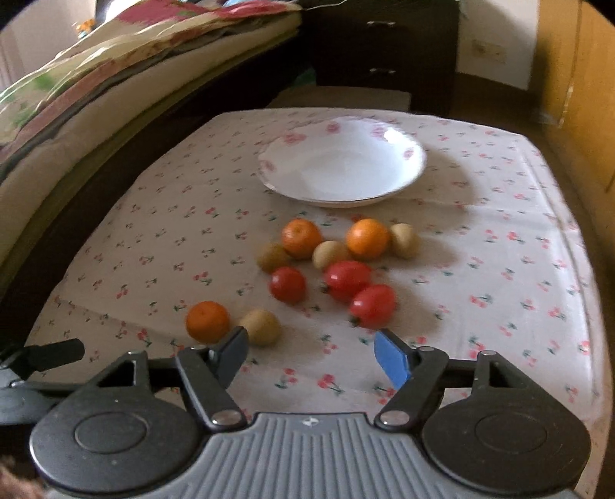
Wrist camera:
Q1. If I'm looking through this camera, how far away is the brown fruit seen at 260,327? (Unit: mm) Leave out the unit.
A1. 193

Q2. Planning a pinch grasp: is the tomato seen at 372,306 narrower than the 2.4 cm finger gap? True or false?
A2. False.

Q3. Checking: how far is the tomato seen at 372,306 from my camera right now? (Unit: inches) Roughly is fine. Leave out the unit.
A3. 8

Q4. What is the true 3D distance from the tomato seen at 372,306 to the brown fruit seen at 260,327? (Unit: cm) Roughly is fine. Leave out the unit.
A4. 8

